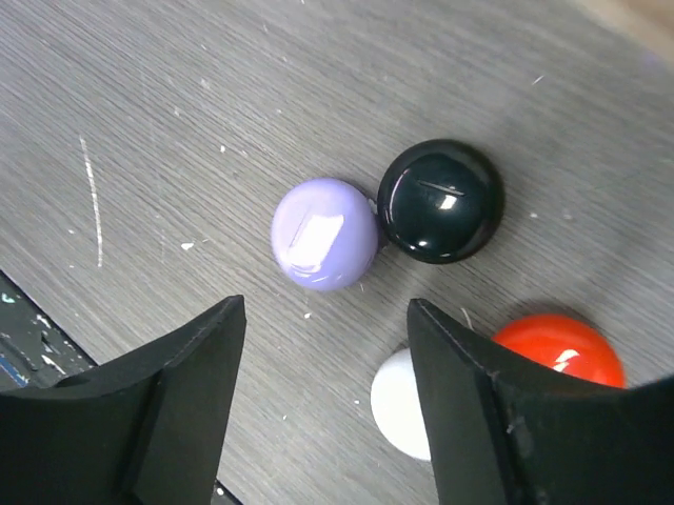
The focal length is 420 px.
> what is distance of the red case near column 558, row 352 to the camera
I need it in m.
Around 0.147m
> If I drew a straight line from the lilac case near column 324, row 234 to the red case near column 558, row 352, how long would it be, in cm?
Around 9.8cm
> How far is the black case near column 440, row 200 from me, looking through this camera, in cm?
Around 15.3cm
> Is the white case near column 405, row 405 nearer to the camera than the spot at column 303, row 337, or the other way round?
The white case near column 405, row 405
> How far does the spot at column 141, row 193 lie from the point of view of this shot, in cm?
Around 23.4cm
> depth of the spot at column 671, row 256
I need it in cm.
Around 14.7cm
